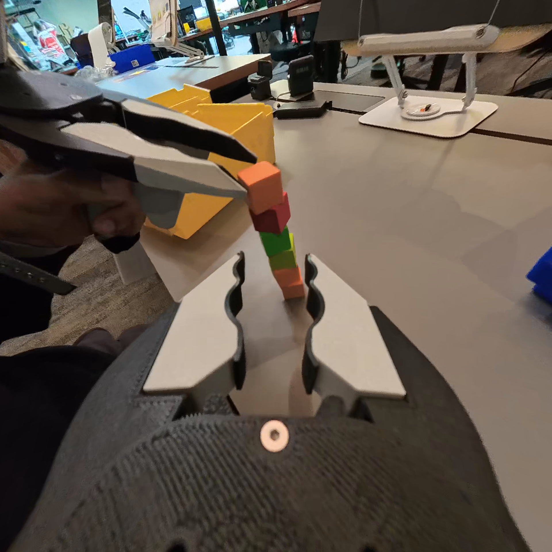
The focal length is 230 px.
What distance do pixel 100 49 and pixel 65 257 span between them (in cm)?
258.7

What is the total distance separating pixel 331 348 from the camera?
0.244ft

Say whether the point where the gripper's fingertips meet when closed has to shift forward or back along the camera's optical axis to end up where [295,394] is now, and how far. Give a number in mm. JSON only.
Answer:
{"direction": "forward", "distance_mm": 57}

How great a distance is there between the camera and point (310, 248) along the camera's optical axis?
321mm

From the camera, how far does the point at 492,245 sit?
26.8 cm

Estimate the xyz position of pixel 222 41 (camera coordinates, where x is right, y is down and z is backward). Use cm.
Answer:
(-32.9, -142.9, -141.2)

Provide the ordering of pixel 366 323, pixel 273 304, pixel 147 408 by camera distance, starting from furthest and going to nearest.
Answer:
pixel 273 304 → pixel 366 323 → pixel 147 408

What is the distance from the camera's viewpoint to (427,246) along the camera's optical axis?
0.934 ft

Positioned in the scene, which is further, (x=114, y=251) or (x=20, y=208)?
(x=114, y=251)

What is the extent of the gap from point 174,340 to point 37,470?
0.21 metres

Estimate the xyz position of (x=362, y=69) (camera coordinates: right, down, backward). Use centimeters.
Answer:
(110.3, -264.3, -296.8)

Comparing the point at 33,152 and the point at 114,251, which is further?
the point at 114,251

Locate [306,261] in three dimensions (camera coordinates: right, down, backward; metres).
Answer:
(0.017, -0.008, -0.131)

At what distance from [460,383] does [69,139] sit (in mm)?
314

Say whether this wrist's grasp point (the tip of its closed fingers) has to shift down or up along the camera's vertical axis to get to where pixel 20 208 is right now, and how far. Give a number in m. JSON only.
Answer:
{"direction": "up", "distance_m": 0.032}

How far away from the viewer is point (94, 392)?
6.2 cm

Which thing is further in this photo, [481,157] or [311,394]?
[481,157]

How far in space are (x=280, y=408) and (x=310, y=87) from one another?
2.964ft

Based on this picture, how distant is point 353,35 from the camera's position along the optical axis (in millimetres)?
438

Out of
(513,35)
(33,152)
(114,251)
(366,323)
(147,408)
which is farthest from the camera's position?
(513,35)

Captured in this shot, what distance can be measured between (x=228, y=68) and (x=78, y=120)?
100.3 centimetres

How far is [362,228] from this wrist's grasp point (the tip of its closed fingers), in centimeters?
21.6

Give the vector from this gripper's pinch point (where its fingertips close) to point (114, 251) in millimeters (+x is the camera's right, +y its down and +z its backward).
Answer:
(-151, -8, -65)

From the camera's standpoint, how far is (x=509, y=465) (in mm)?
157

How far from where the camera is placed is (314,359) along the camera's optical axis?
7.1cm

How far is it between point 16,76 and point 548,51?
8.203 feet

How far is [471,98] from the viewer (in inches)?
17.54
